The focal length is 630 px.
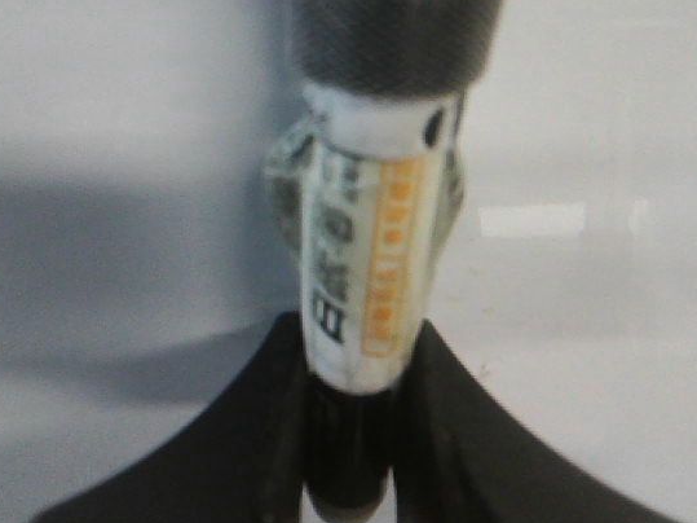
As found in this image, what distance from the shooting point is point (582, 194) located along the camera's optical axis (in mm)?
121

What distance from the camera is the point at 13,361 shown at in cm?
12.5

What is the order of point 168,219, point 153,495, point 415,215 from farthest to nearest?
1. point 168,219
2. point 415,215
3. point 153,495

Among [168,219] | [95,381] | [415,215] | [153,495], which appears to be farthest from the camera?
[95,381]

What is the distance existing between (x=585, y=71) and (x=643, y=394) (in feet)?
0.285

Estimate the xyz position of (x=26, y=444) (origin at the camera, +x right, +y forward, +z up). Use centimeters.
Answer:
(-6.8, 14.0, -3.9)

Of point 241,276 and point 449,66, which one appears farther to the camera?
point 241,276

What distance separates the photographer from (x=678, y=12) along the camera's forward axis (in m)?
0.103

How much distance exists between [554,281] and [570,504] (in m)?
0.071

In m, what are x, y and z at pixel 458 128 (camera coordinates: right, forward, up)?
(0.019, 0.109, 0.023)

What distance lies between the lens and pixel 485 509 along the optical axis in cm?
6.8

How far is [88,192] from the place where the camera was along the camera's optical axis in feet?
0.341

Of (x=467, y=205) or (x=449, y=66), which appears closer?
(x=449, y=66)

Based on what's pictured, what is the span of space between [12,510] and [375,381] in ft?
0.347

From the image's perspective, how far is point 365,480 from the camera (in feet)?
0.365

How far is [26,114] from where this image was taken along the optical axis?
94 mm

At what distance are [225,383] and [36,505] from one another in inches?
2.31

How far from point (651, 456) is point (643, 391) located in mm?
27

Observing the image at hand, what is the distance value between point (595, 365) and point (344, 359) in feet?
0.255

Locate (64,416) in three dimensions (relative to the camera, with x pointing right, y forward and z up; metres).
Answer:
(-0.059, 0.136, -0.032)

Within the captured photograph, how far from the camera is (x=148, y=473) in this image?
0.235 ft

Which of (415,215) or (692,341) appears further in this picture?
(692,341)

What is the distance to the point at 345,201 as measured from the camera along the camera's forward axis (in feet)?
0.279
